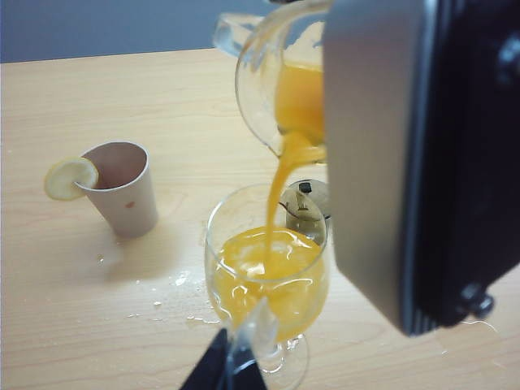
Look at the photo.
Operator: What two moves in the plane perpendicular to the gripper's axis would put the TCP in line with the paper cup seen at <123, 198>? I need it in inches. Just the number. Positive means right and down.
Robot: -5.4, 4.1
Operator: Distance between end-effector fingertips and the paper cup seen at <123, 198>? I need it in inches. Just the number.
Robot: 12.3
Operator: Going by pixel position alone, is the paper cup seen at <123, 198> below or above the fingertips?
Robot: above
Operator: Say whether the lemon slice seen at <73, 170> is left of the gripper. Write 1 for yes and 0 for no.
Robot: 1
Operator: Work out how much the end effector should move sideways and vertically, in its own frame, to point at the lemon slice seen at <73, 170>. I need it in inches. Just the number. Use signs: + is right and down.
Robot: -7.1, 2.9
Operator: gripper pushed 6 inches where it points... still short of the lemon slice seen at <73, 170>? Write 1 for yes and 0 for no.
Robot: 1
